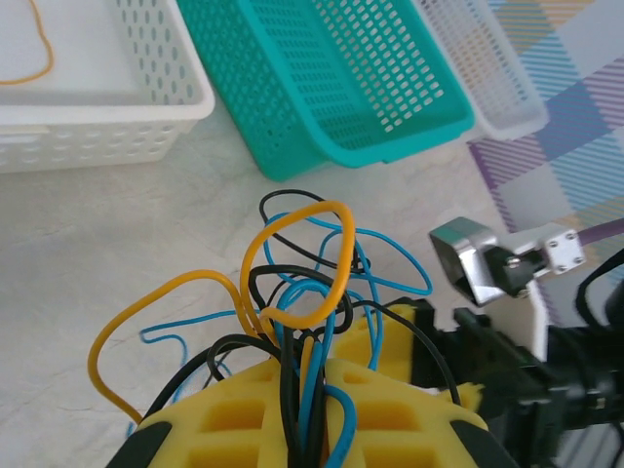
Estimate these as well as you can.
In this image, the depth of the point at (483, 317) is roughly 23.5 centimeters.
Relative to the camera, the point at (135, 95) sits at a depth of 29.9 centimeters.
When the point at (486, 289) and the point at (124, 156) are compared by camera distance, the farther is the point at (124, 156).
